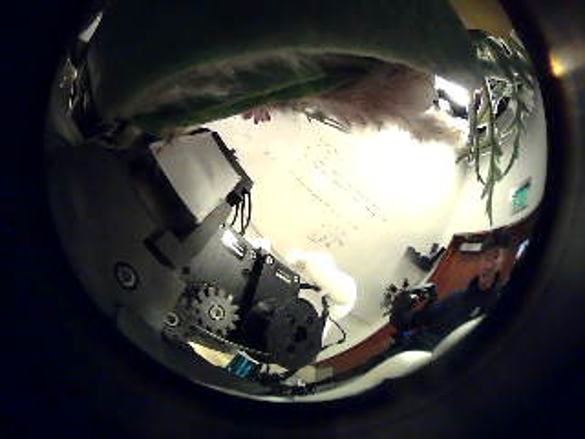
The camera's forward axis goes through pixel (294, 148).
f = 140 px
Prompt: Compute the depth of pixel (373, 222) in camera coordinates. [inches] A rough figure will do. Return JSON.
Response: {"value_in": 38}

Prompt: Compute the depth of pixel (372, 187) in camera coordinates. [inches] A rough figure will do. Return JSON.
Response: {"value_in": 42}

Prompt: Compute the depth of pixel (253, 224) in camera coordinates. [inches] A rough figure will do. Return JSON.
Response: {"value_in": 44}

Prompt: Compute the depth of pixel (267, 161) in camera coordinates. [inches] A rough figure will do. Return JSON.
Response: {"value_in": 54}

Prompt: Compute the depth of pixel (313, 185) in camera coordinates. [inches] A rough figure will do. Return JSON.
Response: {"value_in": 47}

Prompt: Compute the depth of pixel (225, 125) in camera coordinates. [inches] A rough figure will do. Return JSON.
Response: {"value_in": 66}

